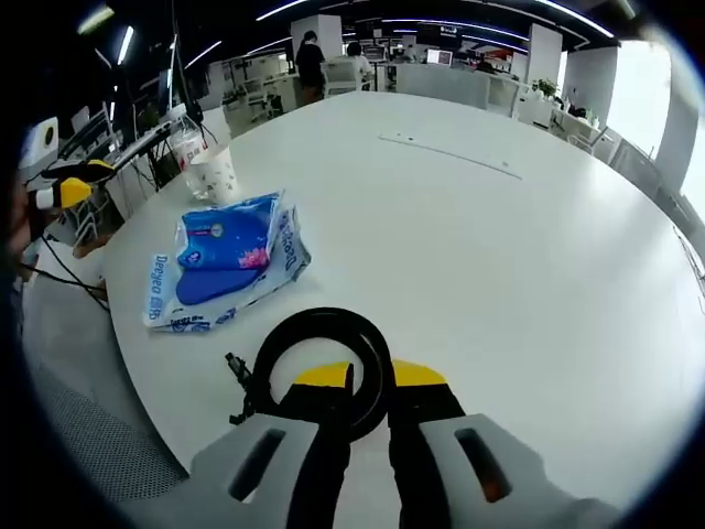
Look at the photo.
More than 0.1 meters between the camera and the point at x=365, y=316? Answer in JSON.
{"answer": true}
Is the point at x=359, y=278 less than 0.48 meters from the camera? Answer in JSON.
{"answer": true}
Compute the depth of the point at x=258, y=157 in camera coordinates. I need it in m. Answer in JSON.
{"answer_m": 0.420}
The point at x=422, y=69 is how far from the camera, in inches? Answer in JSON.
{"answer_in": 31.9}
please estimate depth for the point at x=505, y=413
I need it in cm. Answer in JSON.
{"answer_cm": 11.9}
